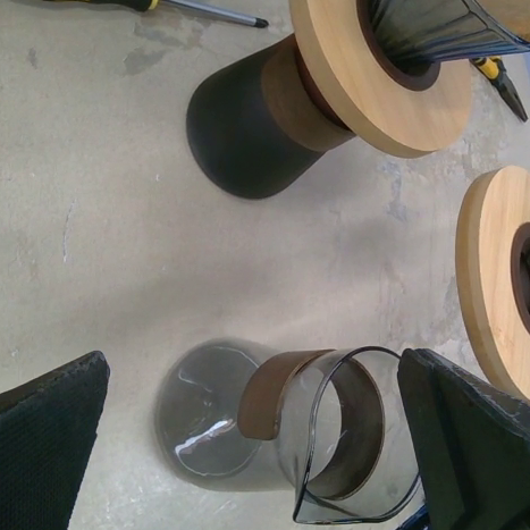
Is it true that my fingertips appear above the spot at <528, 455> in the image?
yes
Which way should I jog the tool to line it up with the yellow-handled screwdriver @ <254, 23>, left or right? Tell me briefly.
left
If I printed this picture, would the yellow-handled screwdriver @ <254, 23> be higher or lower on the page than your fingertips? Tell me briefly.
The yellow-handled screwdriver @ <254, 23> is higher in the picture.
